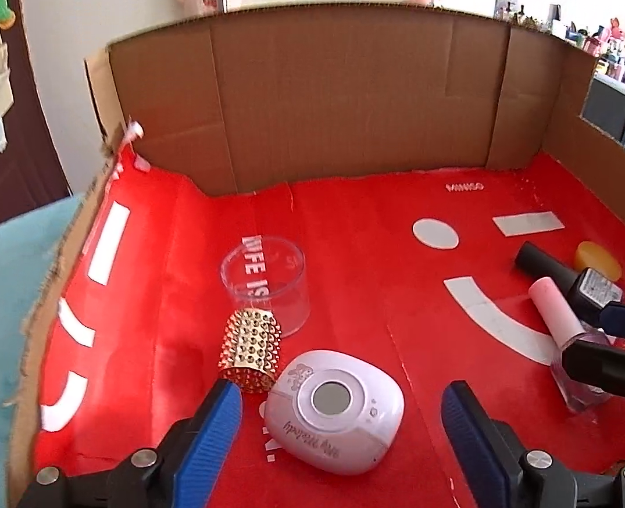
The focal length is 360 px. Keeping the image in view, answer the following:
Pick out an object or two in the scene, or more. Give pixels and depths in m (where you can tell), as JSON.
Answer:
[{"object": "clear cup", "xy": [264, 283]}, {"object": "gold studded cylinder", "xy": [250, 353], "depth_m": 0.141}, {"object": "cardboard box", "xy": [343, 97], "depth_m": 0.235}]

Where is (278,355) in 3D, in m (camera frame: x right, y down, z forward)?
(-0.015, 0.044, 0.152)

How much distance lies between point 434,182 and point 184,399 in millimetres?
238

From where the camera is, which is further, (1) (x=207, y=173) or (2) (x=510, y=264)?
(1) (x=207, y=173)

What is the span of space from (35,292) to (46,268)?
0.025m

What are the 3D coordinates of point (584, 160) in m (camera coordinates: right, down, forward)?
(0.227, -0.088, 0.234)

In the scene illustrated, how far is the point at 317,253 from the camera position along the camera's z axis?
0.216 metres

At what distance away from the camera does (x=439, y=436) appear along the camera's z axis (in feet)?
0.425

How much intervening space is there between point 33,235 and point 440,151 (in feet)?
1.234

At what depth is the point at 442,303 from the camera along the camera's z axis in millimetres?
183

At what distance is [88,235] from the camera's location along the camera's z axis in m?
0.153

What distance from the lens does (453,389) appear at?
0.098 meters

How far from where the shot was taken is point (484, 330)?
6.64 inches

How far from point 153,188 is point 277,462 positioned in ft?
0.611

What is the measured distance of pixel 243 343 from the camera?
0.144m

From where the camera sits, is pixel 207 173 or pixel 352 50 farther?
pixel 207 173

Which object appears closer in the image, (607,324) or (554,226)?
(607,324)

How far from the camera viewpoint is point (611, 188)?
208mm
